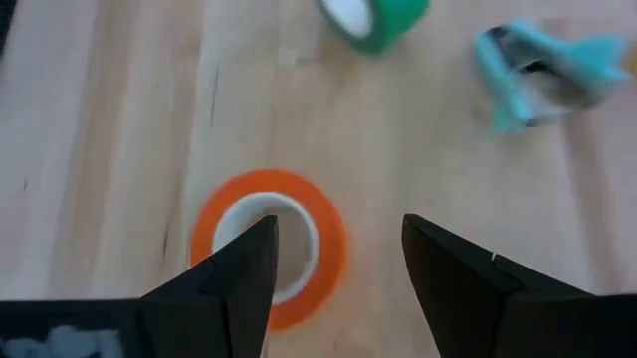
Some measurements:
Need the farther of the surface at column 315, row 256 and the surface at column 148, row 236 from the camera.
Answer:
The surface at column 148, row 236, by depth.
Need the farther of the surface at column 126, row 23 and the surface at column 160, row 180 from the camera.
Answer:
The surface at column 126, row 23, by depth.
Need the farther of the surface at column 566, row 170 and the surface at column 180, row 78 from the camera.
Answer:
The surface at column 180, row 78, by depth.
